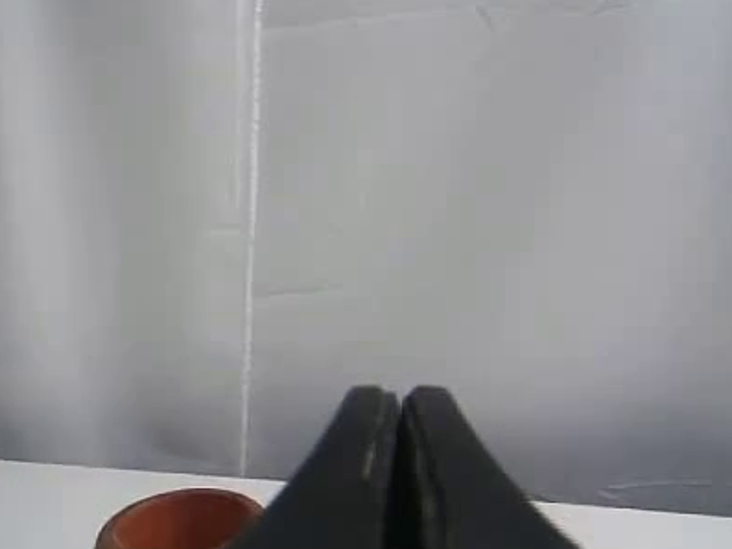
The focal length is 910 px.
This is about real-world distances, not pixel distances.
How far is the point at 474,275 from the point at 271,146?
0.223 m

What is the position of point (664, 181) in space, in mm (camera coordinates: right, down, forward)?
(256, -80, 773)

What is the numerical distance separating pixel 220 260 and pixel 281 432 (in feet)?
0.589

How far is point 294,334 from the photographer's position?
2.886ft

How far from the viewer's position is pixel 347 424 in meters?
0.104

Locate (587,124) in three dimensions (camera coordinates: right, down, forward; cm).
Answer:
(19.1, -13.0, 77.9)

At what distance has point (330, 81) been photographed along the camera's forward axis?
32.25 inches

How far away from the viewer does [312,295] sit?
868 mm

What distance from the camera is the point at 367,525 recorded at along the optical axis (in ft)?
0.268

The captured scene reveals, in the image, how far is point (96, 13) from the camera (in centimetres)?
83.4

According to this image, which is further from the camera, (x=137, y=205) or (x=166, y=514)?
(x=137, y=205)

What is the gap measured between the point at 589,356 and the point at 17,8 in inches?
24.14

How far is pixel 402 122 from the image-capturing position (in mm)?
816

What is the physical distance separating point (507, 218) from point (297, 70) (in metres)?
0.233

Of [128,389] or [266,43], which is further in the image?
[128,389]

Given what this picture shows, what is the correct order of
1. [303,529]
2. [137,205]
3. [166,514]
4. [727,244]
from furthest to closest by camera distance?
[137,205] > [727,244] > [166,514] > [303,529]

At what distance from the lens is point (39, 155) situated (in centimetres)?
87.7

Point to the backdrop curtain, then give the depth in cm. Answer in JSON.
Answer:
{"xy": [627, 118], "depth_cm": 77.0}
